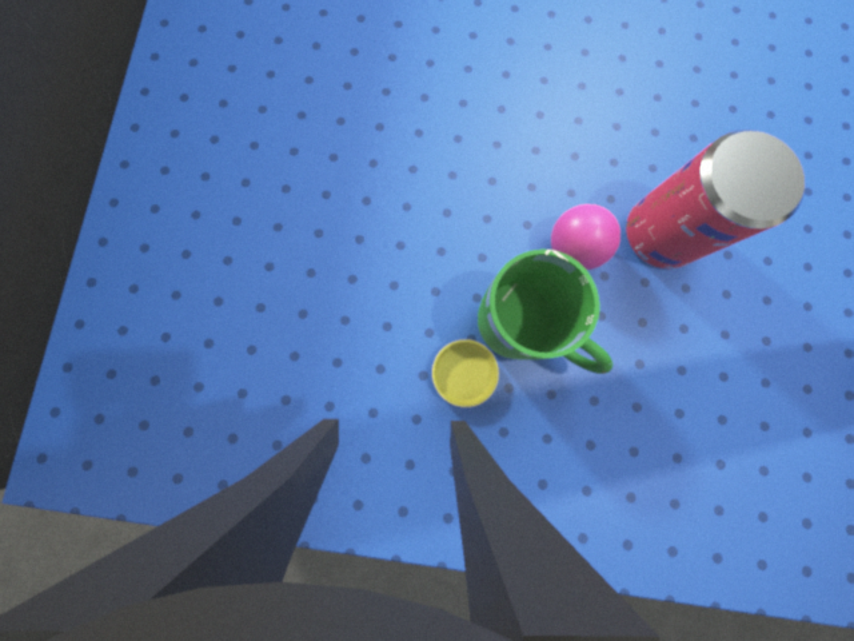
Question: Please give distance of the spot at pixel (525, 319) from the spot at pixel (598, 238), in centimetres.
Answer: 9 centimetres

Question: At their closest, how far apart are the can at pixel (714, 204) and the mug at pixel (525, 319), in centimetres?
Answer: 9 centimetres

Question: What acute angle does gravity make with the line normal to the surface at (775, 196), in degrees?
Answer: 0 deg

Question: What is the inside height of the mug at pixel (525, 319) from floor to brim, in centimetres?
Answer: 8 centimetres

